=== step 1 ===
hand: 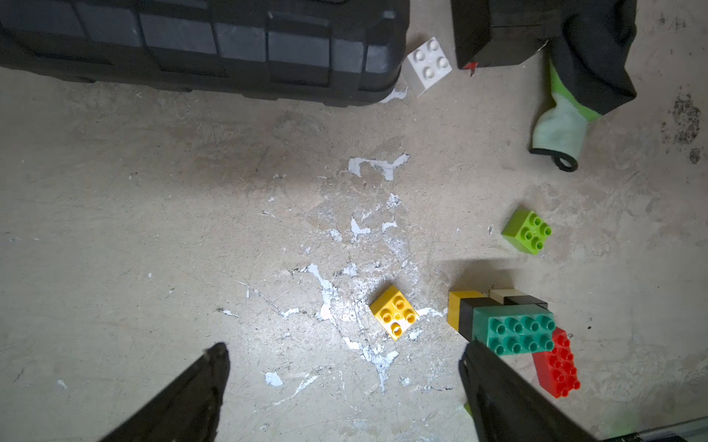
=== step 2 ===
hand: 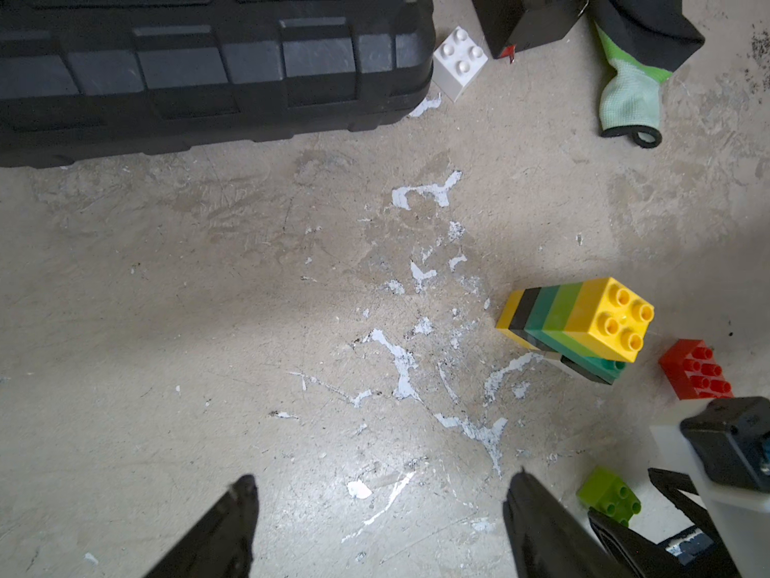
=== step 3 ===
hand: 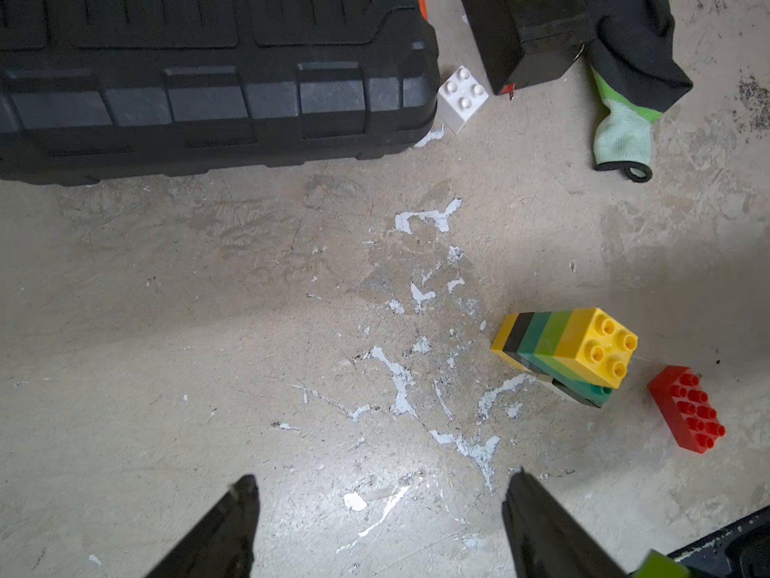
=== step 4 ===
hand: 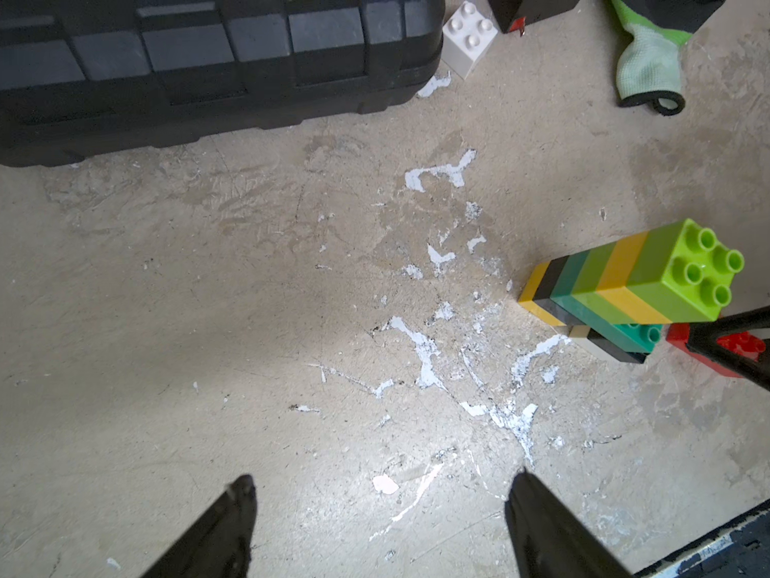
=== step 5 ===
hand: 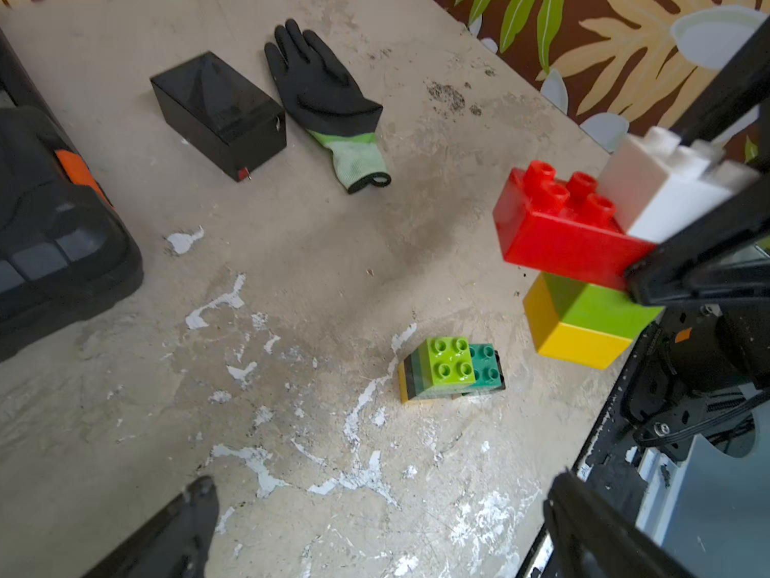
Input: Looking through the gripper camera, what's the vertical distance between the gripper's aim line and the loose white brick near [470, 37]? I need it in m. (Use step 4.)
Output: 0.134 metres up
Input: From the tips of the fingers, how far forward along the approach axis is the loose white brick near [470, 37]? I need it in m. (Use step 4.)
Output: 0.236 metres
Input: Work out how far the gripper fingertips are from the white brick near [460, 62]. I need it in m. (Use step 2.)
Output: 0.271 metres
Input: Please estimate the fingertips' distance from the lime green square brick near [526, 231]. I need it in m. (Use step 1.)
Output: 0.231 metres
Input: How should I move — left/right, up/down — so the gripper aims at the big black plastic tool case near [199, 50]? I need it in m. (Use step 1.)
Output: 0.087 metres left, then 0.104 metres up
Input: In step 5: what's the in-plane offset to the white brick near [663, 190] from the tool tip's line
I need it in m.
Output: 0.078 metres right, then 0.070 metres up
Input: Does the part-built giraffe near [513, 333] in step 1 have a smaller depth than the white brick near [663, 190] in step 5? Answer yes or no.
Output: no
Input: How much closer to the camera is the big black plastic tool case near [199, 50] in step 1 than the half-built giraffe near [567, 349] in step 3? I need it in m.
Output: 0.054 metres
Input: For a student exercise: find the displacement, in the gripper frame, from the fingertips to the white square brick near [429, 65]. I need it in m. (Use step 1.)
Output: 0.069 metres right, then 0.102 metres up, then 0.191 metres forward
